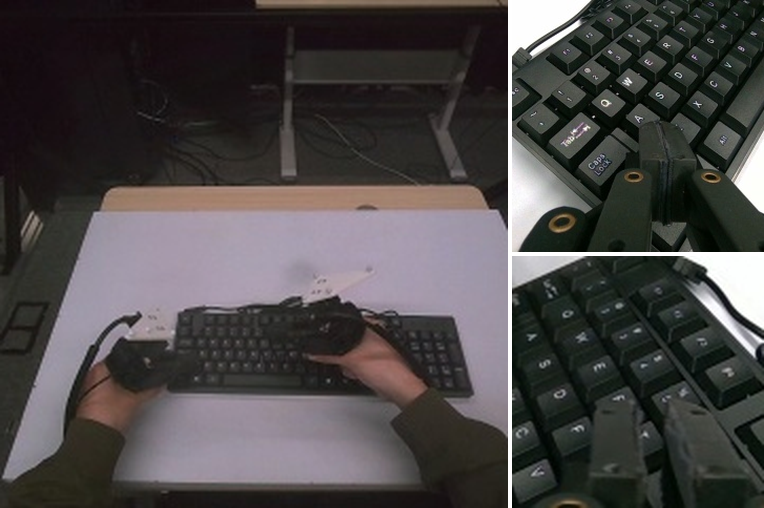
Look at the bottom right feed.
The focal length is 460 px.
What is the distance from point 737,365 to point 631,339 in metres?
0.044

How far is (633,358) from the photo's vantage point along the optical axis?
18.8 cm

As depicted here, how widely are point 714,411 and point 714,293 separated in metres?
0.086

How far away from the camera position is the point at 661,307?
0.204 metres

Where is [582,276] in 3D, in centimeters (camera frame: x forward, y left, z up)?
(22.5, 2.7, 5.1)

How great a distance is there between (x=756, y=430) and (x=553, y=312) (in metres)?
0.107

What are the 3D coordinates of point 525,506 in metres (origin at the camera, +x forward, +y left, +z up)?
(0.151, 0.038, -0.042)

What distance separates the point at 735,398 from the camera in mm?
169

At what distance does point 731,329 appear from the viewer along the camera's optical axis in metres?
0.215

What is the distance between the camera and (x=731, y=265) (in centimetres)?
25.0

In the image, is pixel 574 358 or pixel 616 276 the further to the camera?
pixel 616 276

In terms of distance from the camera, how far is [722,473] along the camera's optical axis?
7.4 cm

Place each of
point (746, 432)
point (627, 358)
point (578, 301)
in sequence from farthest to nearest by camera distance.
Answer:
1. point (578, 301)
2. point (627, 358)
3. point (746, 432)

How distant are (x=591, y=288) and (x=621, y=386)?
0.199ft

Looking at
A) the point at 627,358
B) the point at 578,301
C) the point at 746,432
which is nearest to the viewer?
the point at 746,432

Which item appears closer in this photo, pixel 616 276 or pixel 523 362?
pixel 523 362

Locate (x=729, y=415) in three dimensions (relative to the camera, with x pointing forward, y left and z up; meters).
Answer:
(0.165, -0.032, -0.012)

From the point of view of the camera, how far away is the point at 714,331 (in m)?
0.190

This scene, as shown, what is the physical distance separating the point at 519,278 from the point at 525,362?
0.299 feet

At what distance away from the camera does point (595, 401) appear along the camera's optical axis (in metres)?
0.176

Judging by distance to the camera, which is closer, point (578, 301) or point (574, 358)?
point (574, 358)

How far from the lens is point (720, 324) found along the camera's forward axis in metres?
0.192
